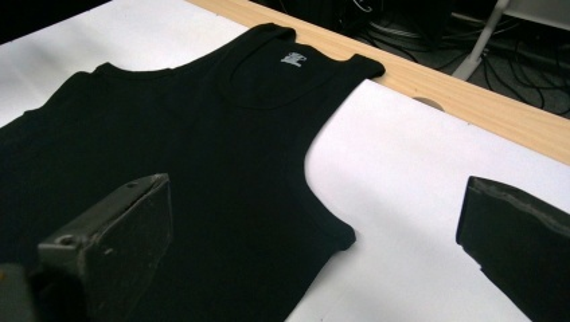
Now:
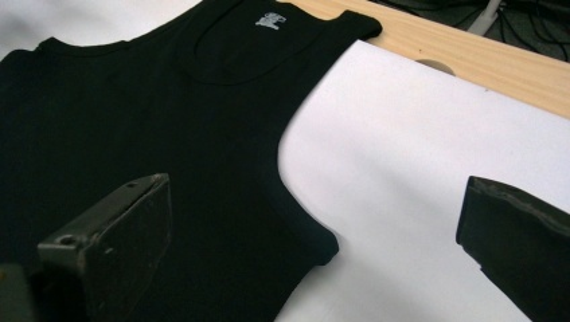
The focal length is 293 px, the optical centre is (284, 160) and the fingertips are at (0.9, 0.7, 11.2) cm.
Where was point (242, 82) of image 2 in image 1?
[272, 108]
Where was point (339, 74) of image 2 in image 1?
[352, 105]
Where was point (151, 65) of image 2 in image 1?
[194, 89]
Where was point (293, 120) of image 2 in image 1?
[316, 140]
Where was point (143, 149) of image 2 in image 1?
[191, 158]
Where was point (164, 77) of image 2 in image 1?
[206, 100]
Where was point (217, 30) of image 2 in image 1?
[248, 64]
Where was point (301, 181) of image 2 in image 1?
[323, 187]
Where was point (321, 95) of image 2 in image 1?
[338, 122]
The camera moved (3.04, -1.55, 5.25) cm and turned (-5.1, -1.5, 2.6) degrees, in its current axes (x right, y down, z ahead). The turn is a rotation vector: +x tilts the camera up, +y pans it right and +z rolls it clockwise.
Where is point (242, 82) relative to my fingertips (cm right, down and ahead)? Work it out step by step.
Match in image 1: (272, 108)
Lens distortion: small
Without the rotation = (272, 108) rotated by (5.1, 1.5, -2.6) degrees = (277, 81)
Shift in x = 277 − 242 = 35 px
Pixels from centre = 277 − 284 = -7 px
Depth = (focal length × move right − pixels from centre × move ahead) ÷ shift = (293 × 3.04 − (-7) × 5.25) ÷ 35 = (890.72 − (-36.75)) ÷ 35 = 927.47 ÷ 35 = 26.5 cm
Right of the camera = (x − centre x) × depth ÷ focal length = (242 − 284) × 26.5 ÷ 293 = -3.8 cm
Down from the camera = (y − centre y) × depth ÷ focal length = (82 − 160) × 26.5 ÷ 293 = -7.1 cm
From the fingertips = (right, down, depth) − fingertips = (-3.8, -7.1, 26.5) − (0.9, 0.7, 11.2) = (-4.7, -7.8, 15.3) cm
If I closed now, would that point be between the fingertips? no
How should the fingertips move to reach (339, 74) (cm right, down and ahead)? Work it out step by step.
Match in image 1: (352, 105)
Lens distortion: small
Without the rotation = (352, 105) rotated by (5.1, 1.5, -2.6) degrees = (358, 74)
Shift in x = 358 − 339 = 19 px
Pixels from centre = 358 − 284 = 74 px
Depth = (focal length × move right − pixels from centre × move ahead) ÷ shift = (293 × 3.04 − 74 × 5.25) ÷ 19 = (890.72 − 388.5) ÷ 19 = 502.22 ÷ 19 = 26.4 cm
Right of the camera = (x − centre x) × depth ÷ focal length = (339 − 284) × 26.4 ÷ 293 = 5.0 cm
Down from the camera = (y − centre y) × depth ÷ focal length = (74 − 160) × 26.4 ÷ 293 = -7.7 cm
From the fingertips = (right, down, depth) − fingertips = (5.0, -7.7, 26.4) − (0.9, 0.7, 11.2) = (4.1, -8.4, 15.2) cm
If I closed now, would that point be between the fingertips? no
